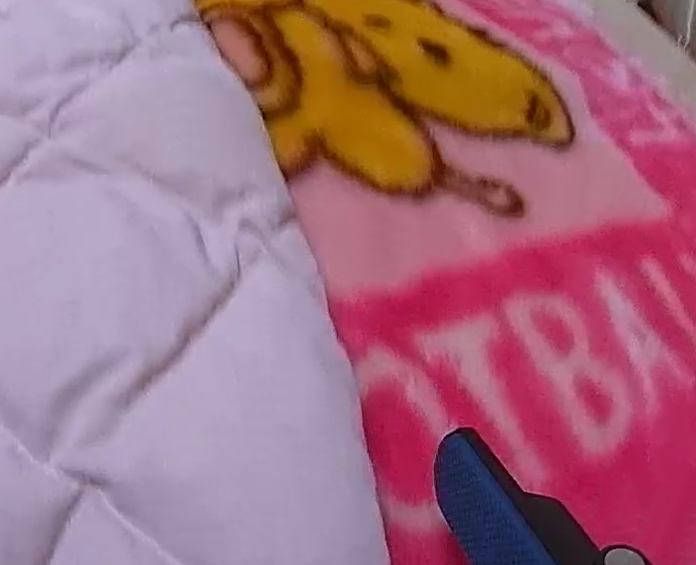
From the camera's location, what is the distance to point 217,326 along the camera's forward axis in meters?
0.123

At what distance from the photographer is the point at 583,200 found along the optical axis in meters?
0.221

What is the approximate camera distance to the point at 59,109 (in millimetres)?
162

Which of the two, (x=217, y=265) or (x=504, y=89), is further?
(x=504, y=89)

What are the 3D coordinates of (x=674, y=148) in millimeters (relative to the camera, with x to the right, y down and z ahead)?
(170, -63, 271)

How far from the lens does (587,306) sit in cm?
18.3

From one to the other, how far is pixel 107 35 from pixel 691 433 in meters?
0.233

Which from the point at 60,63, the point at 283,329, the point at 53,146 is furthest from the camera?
the point at 60,63

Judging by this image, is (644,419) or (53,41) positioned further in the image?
(53,41)

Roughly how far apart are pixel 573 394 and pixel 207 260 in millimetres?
106

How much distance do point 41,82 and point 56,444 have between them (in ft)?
0.412

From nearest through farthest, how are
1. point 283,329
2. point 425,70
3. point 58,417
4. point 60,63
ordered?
point 58,417 < point 283,329 < point 60,63 < point 425,70

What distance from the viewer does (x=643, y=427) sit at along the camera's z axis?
157 millimetres

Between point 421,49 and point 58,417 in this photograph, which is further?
point 421,49

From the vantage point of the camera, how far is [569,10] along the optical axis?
1.154 feet

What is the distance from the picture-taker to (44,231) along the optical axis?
0.132m

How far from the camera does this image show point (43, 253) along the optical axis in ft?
0.417

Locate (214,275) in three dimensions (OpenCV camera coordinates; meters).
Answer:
(-0.030, -0.002, 0.133)

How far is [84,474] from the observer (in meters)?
0.096

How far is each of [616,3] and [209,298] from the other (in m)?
0.450

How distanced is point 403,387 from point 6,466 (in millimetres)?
97

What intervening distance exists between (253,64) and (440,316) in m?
0.125

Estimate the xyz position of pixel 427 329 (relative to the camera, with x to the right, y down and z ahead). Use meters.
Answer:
(0.022, 0.013, 0.167)
